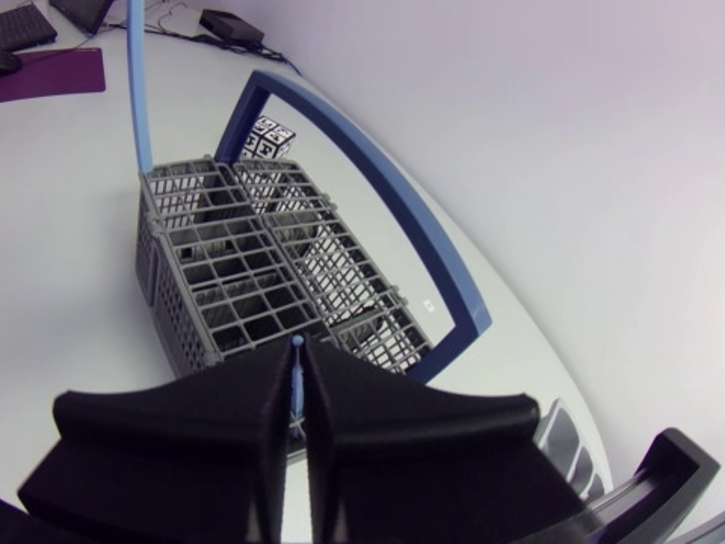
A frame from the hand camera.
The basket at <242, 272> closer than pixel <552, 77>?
yes
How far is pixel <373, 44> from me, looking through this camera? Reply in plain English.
By my estimate, pixel <373, 44> is 69.8 cm from the camera.
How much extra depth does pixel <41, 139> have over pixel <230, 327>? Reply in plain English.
Depth-wise, pixel <41, 139> exceeds pixel <230, 327> by 10.4 cm.
